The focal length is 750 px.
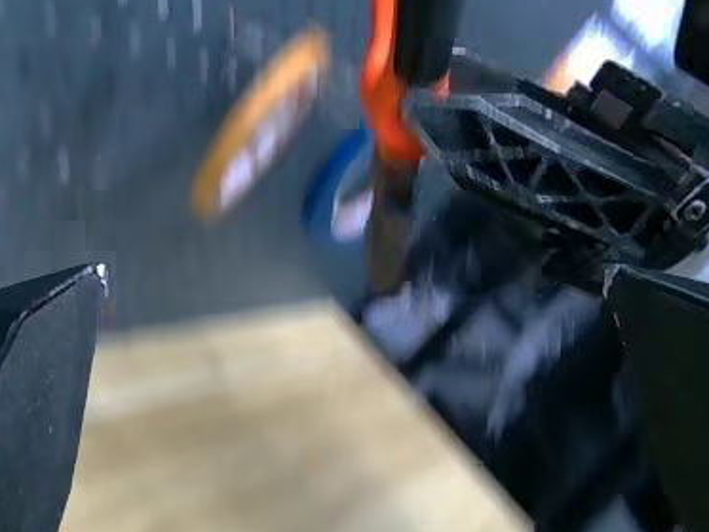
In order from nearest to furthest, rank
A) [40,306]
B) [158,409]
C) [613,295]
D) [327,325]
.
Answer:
[40,306], [613,295], [158,409], [327,325]

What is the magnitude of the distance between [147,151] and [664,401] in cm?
34.4

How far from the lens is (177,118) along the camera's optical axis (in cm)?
39.6

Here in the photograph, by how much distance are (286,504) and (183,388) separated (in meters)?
0.099

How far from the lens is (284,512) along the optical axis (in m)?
0.457

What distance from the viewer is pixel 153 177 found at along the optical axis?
42.1cm

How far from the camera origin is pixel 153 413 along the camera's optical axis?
45.1 cm

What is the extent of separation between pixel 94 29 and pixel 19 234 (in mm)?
120

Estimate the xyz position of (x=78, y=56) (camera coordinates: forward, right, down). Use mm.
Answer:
(319, -121, -92)

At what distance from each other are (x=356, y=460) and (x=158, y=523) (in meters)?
0.184

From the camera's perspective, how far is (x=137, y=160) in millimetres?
399

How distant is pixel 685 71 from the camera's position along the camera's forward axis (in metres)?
0.244

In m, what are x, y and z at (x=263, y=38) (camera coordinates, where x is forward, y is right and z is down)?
(0.399, -0.049, -0.122)

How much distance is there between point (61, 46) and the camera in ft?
1.015

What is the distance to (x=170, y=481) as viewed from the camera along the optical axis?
0.419 metres

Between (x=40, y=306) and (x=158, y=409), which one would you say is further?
(x=158, y=409)

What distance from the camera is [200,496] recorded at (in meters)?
0.425

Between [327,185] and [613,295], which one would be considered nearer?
[613,295]

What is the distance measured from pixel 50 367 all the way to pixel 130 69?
0.956 ft

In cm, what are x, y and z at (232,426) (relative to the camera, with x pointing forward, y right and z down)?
(48.9, -8.0, 10.5)

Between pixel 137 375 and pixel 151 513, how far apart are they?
3.97 inches

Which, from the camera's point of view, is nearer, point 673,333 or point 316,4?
point 673,333

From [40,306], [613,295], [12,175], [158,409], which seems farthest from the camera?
[158,409]
